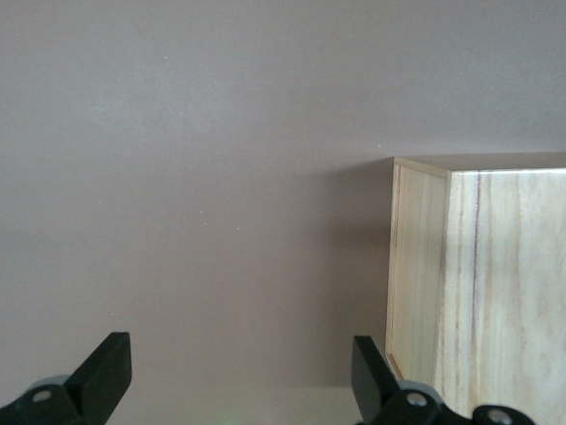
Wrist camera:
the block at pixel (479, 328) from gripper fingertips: 36 cm
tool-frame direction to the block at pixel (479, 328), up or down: down
